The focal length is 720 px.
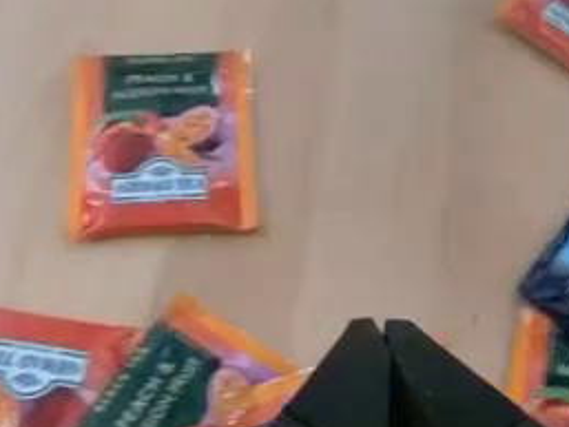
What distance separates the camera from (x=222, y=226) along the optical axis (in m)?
0.249

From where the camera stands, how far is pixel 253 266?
245 millimetres

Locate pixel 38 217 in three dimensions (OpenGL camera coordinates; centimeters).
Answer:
(-8.5, -0.2, -25.4)

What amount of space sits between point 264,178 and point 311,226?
0.084 feet

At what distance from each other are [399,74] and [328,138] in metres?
0.042

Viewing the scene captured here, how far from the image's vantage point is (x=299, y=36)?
29.3cm

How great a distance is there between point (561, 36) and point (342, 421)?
0.837 feet

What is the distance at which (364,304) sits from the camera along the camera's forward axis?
0.784 ft

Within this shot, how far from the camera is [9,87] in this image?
0.281m

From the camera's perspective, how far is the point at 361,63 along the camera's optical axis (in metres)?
0.287

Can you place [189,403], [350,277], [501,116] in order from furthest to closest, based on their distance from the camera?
1. [501,116]
2. [350,277]
3. [189,403]

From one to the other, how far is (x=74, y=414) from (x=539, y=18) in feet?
0.753

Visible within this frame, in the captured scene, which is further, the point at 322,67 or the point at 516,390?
the point at 322,67

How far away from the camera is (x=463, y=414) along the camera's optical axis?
7.6 cm

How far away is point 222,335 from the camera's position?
0.230m

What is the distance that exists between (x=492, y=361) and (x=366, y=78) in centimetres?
11.9

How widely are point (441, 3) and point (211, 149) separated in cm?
11.9

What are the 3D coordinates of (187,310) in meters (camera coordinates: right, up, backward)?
(-0.031, -0.031, -0.234)

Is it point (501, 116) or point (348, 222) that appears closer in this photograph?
point (348, 222)

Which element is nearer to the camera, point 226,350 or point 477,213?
point 226,350

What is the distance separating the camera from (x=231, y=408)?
0.709ft

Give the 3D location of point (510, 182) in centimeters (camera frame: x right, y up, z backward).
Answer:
(8.3, 1.1, -26.2)

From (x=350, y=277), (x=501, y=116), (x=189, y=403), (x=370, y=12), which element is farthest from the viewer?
(x=370, y=12)
